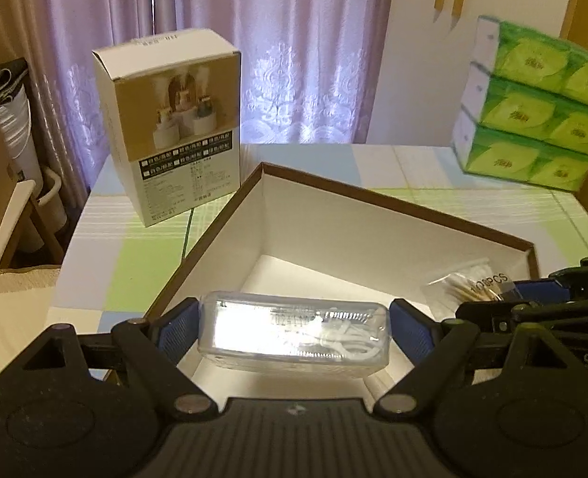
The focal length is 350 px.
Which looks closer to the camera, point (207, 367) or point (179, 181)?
point (207, 367)

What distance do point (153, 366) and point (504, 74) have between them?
53.3 cm

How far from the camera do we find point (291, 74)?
123.5 cm

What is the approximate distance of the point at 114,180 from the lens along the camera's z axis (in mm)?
435

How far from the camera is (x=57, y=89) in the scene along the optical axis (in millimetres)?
1038

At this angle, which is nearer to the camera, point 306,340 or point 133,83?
point 306,340

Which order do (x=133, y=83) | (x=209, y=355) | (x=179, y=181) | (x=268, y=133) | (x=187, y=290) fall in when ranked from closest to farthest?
1. (x=209, y=355)
2. (x=187, y=290)
3. (x=133, y=83)
4. (x=179, y=181)
5. (x=268, y=133)

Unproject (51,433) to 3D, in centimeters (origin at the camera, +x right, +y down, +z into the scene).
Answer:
(-4.3, 3.6, 4.4)

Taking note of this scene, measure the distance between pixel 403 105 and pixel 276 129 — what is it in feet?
1.765

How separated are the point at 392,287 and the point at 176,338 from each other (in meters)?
0.263

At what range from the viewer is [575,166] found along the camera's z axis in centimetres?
46.6

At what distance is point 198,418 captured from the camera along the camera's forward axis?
0.059 meters

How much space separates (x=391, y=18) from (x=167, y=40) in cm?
105.9

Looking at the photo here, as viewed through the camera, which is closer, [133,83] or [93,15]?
[133,83]

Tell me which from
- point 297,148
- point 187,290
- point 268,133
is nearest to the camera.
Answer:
point 187,290

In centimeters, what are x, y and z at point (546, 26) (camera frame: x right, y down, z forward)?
(47.8, -39.1, 43.9)

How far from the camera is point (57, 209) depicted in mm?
1221

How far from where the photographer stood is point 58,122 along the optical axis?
1115mm

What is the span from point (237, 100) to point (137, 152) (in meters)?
0.120

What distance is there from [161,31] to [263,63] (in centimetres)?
40.7

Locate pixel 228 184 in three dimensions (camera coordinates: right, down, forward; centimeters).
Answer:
(-8.1, -6.7, 42.6)

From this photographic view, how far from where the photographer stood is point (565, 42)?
0.344m

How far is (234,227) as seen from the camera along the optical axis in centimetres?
27.1
